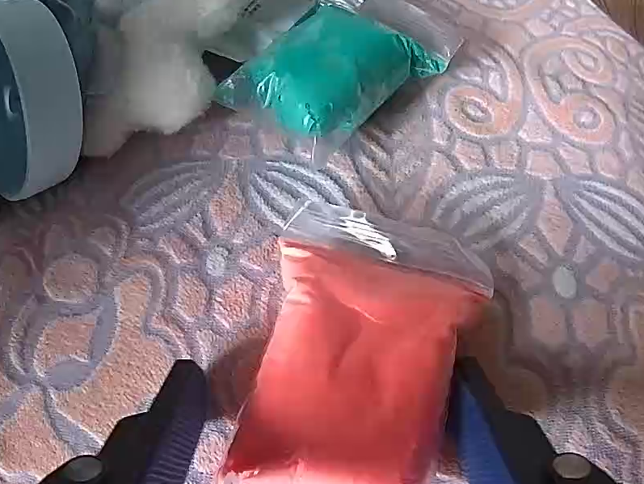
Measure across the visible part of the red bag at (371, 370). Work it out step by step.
True size ≈ 4.2 cm
Opposite edges: (266, 342), (449, 392)
Apparent size = √((449 − 266)² + (392 − 342)²) = 190 px
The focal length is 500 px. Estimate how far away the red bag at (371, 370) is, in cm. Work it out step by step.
Depth = focal length × true size / apparent size = 500 × 4.2 / 190 = 11.1 cm
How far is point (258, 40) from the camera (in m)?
0.164
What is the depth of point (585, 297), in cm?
12.5
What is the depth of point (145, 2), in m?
0.140
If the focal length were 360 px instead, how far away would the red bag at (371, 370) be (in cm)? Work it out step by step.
Depth = focal length × true size / apparent size = 360 × 4.2 / 190 = 8.0 cm
